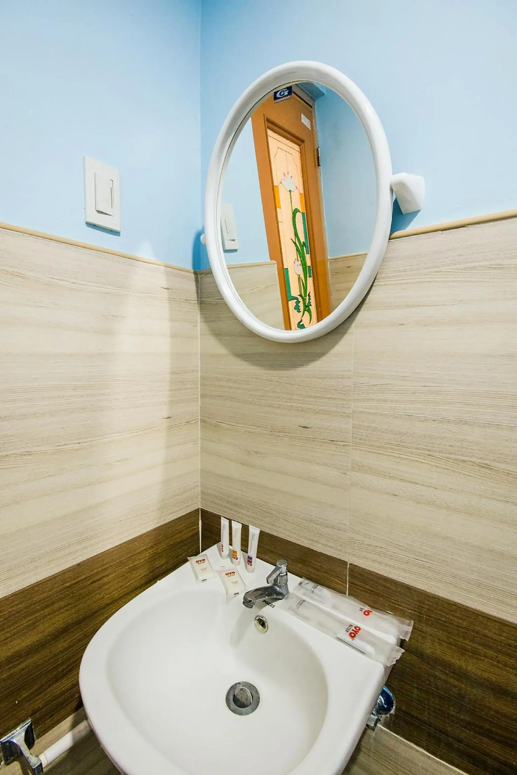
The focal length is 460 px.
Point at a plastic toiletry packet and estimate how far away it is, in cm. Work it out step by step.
Position in the image: (343, 629)
Endpoints: (286, 600), (398, 657)
Size in pixels = √((398 − 286)² + (657 − 600)²) = 126 px
Real size ≈ 18.3 cm
Depth = focal length × real size ÷ size in pixels = 460 × 18.3 ÷ 126 = 66.8 cm
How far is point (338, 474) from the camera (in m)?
0.727
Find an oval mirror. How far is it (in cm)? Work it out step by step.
Position in the image: (297, 201)
Endpoints: (286, 341), (309, 62)
Size in pixels = √((309 − 286)² + (341 − 62)²) = 280 px
Real size ≈ 45.0 cm
Depth = focal length × real size ÷ size in pixels = 460 × 45.0 ÷ 280 = 73.9 cm
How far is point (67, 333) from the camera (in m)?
0.690
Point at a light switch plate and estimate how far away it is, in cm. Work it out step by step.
Position in the image: (101, 194)
Endpoints: (94, 159), (107, 228)
Size in pixels = √((107 − 94)² + (228 − 159)²) = 70 px
Real size ≈ 11.0 cm
Depth = focal length × real size ÷ size in pixels = 460 × 11.0 ÷ 70 = 72.3 cm
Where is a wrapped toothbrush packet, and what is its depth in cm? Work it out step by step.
Position in the image: (349, 621)
Endpoints: (290, 594), (403, 650)
Size in pixels = √((403 − 290)² + (650 − 594)²) = 126 px
Real size ≈ 18.9 cm
Depth = focal length × real size ÷ size in pixels = 460 × 18.9 ÷ 126 = 69.0 cm
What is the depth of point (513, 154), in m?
0.579
